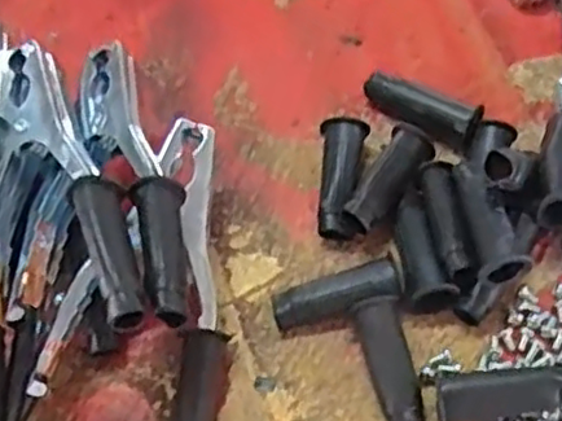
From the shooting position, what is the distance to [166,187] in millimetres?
346

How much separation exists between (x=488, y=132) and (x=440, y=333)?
110 mm

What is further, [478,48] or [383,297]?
[478,48]

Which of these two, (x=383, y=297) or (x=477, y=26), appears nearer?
(x=383, y=297)

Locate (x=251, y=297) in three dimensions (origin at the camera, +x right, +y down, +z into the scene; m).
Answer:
(-0.014, 0.042, 0.388)

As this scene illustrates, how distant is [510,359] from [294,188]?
0.138 metres

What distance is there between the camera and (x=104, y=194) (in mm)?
327

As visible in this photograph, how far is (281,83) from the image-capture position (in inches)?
17.74

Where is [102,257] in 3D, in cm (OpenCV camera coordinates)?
(-6.6, 1.8, 31.0)

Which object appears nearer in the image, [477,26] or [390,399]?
[390,399]

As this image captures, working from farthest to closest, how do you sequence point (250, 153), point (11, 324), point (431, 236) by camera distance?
point (250, 153)
point (431, 236)
point (11, 324)

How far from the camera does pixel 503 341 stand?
1.200ft

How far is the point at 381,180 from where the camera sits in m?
0.393

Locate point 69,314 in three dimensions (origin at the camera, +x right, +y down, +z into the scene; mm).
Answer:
(-89, 44, 350)

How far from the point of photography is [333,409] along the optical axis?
35.9cm

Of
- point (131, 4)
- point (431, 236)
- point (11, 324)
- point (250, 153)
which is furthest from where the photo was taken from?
point (131, 4)

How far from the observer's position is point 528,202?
0.380m

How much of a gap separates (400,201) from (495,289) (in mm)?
64

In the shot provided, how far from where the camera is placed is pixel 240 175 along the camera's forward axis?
0.421m

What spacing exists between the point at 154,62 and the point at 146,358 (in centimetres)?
17.1

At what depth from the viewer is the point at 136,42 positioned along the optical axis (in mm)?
469

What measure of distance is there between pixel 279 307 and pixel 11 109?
5.76 inches

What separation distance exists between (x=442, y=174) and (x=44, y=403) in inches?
8.37
